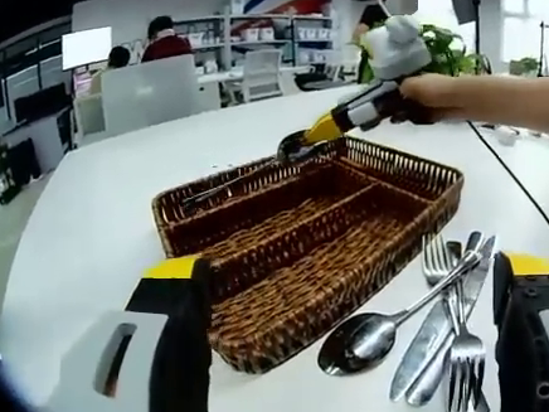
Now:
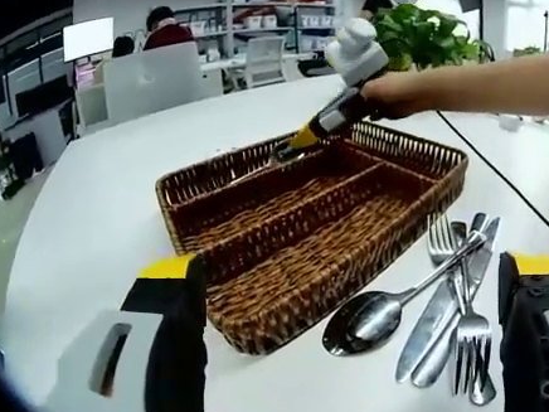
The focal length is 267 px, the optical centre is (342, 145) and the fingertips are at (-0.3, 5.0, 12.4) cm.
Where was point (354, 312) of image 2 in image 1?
[349, 333]
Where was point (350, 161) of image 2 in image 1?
[344, 183]
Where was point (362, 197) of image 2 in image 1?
[357, 217]
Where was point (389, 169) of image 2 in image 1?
[384, 189]
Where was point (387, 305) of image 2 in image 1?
[381, 326]
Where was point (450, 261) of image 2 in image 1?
[445, 281]
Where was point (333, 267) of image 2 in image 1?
[327, 290]
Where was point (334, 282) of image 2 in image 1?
[329, 305]
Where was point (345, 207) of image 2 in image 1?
[340, 227]
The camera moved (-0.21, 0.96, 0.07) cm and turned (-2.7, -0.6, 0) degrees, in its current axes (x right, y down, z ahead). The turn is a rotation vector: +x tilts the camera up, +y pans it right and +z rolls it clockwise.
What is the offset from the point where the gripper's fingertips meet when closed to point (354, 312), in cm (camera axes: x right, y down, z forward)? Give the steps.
In image 1: (349, 333)
Lens distortion: too large to triangulate
Depth by eye ≈ 17.7 cm
Right of the camera ≈ 0.9 cm
Down from the camera ≈ 12.9 cm
From the fingertips = (right, down, depth) - fingertips = (0.9, 12.9, 17.7) - (-0.3, 5.0, 12.4) = (1.2, 7.9, 5.3) cm
Would the fingertips close on that exact spot? no
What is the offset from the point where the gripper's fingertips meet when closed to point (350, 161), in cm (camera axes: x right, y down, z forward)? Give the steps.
In image 1: (344, 183)
Lens distortion: small
Without the rotation = (344, 183) rotated by (2.7, 0.6, 0) degrees = (347, 170)
Shift in y = 170 - 161 = 9 px, too small to triangulate
Depth by eye ≈ 37.1 cm
Right of the camera = (x - centre x) × depth / focal length = (350 - 342) × 37.1 / 267 = 1.1 cm
Down from the camera = (y - centre y) × depth / focal length = (161 - 145) × 37.1 / 267 = 2.2 cm
From the fingertips = (right, down, depth) - fingertips = (1.1, 2.2, 37.1) - (-0.3, 5.0, 12.4) = (1.4, -2.8, 24.7) cm
Would the fingertips close on that exact spot? no
